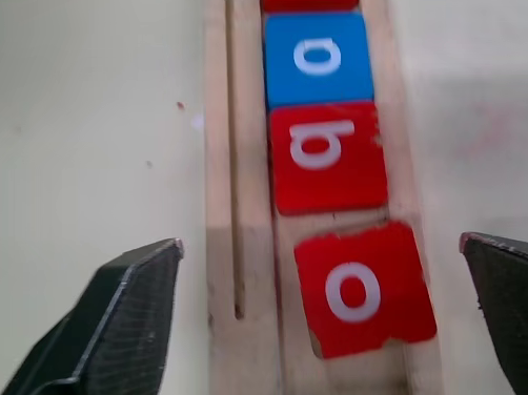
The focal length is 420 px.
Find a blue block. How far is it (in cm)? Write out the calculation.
Pixel: (317, 56)
Edges: (265, 63), (368, 53)
Size in the image = √((368 − 265)² + (63 − 53)²) = 103 px
Real size ≈ 3.0 cm
Distance = focal length × real size / size in the image = 420 × 3.0 / 103 = 12.2 cm
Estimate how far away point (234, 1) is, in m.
0.129
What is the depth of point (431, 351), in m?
0.101
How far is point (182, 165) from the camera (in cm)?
11.9
